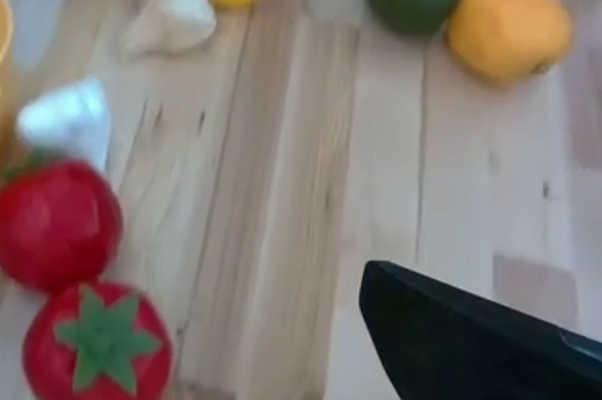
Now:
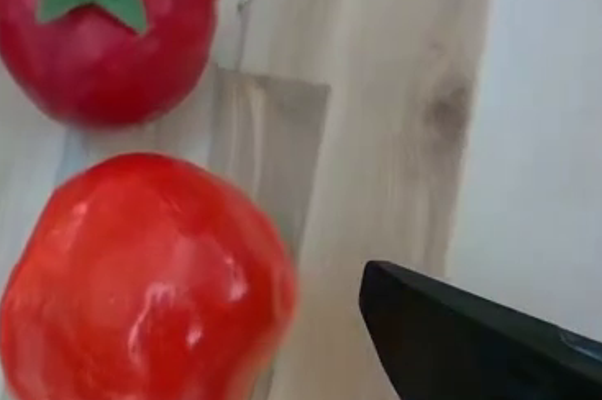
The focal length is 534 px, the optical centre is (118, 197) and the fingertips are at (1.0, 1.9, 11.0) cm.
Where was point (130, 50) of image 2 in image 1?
out of view
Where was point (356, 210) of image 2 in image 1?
out of view
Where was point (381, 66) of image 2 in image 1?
[267, 383]
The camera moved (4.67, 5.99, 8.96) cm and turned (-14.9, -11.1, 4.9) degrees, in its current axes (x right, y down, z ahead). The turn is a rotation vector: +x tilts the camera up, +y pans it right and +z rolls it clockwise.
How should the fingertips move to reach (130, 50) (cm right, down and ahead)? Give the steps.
Same point in image 1: out of view, so can't triangulate
Depth by eye ≈ 13.2 cm
Right of the camera = (x - centre x) * depth / focal length = (130 - 118) * 13.2 / 534 = 0.3 cm
Down from the camera = (y - centre y) * depth / focal length = (50 - 197) * 13.2 / 534 = -3.6 cm
From the fingertips = (right, down, depth) - fingertips = (0.3, -3.6, 13.2) - (1.0, 1.9, 11.0) = (-0.7, -5.5, 2.2) cm
Between the fingers? no
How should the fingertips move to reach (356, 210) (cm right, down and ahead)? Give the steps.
Same point in image 1: out of view, so can't triangulate
Depth by eye ≈ 17.2 cm
Right of the camera = (x - centre x) * depth / focal length = (356 - 118) * 17.2 / 534 = 7.7 cm
Down from the camera = (y - centre y) * depth / focal length = (210 - 197) * 17.2 / 534 = 0.4 cm
From the fingertips = (right, down, depth) - fingertips = (7.7, 0.4, 17.2) - (1.0, 1.9, 11.0) = (6.7, -1.5, 6.2) cm
Between the fingers? no
